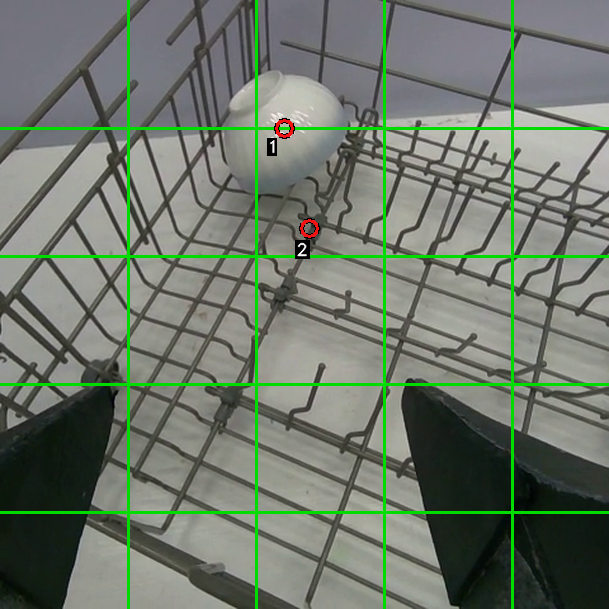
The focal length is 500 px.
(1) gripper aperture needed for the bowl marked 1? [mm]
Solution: 112 mm
